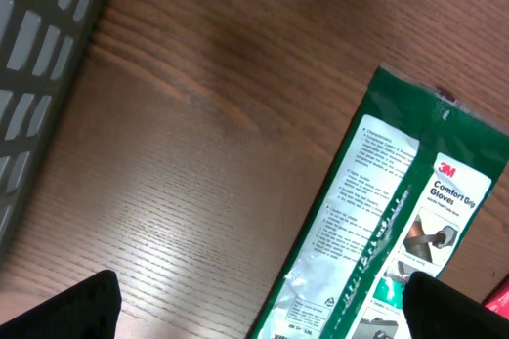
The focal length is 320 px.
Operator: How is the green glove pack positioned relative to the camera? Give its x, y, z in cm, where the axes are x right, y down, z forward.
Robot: 13.1, -1.7, 25.3
